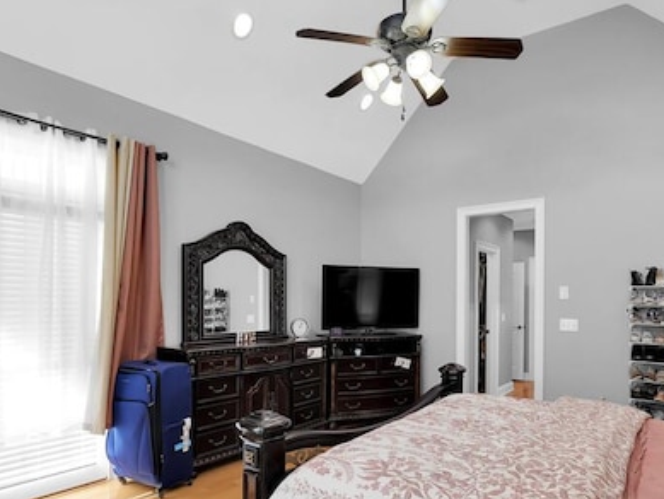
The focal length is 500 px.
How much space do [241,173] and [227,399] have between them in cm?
192

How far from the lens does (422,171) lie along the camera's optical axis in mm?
5244

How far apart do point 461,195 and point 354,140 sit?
1.22 meters

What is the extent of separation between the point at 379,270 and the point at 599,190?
2.11 m

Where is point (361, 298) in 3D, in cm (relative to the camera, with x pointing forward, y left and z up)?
(498, -30, -50)

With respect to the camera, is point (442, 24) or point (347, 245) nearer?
point (442, 24)

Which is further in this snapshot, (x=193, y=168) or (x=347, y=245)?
(x=347, y=245)

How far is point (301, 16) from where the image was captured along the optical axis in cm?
375

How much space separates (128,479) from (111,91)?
2641 millimetres

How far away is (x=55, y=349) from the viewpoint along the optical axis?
310cm

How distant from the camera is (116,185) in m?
3.44

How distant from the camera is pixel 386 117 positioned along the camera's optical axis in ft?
16.9

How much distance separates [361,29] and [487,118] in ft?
5.05

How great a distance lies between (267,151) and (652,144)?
3260 millimetres

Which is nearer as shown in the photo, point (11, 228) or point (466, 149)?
point (11, 228)

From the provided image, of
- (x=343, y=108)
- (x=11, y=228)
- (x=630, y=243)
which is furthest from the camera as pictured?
(x=343, y=108)

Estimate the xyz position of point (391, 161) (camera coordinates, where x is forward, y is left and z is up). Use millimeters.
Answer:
(5490, -665, 950)

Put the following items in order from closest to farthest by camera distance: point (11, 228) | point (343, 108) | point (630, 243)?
point (11, 228), point (630, 243), point (343, 108)

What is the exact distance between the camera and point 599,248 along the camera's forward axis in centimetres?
412

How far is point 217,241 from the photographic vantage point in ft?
13.6

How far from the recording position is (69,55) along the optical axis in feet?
10.4

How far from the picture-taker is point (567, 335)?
4211mm

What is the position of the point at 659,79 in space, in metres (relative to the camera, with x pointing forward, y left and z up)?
(3.96, -2.62, 1.35)
